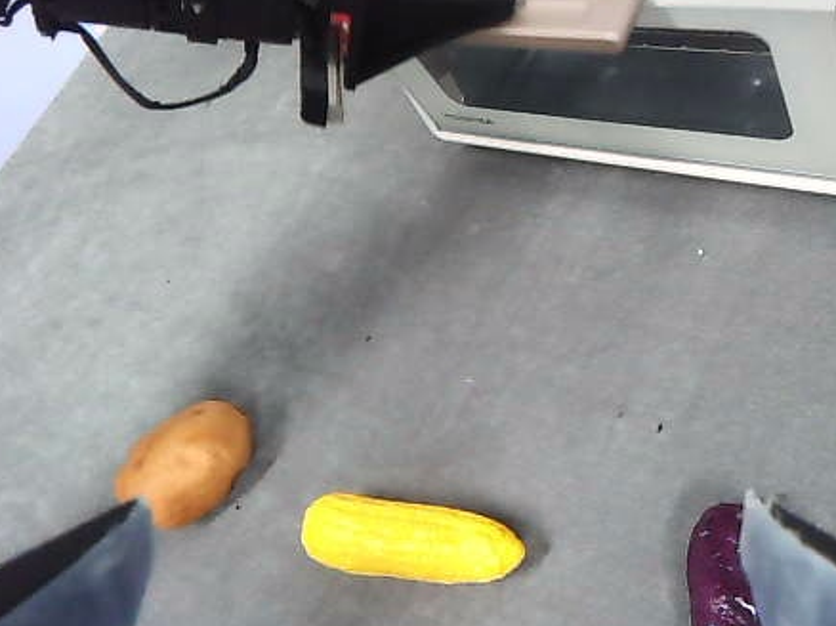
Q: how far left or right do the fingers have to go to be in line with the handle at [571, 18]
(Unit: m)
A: Right: 0.050 m.
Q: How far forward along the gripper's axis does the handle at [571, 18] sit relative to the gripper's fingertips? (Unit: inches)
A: 11.6 in.
